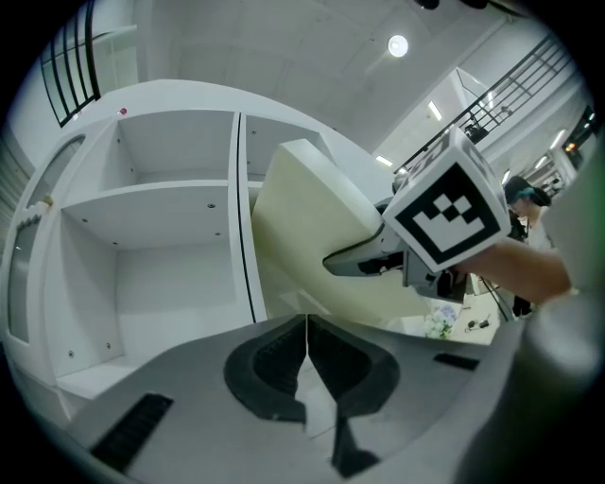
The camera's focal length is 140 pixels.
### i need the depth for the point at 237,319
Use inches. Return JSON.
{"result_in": 13.2}

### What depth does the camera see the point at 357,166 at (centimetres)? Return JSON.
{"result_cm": 101.9}

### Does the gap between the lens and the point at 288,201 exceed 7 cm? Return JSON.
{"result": true}

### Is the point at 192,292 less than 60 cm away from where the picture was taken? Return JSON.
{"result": true}

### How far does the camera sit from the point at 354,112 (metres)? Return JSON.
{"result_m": 3.123}

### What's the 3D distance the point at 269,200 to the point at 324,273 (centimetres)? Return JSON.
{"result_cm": 15.0}

